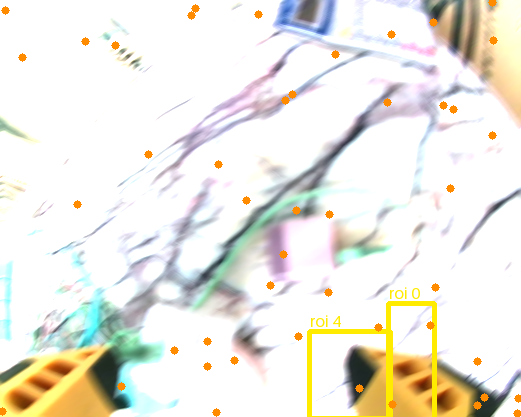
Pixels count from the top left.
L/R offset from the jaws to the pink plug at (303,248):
Right: 4.3cm
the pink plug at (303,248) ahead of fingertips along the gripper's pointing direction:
8.8cm
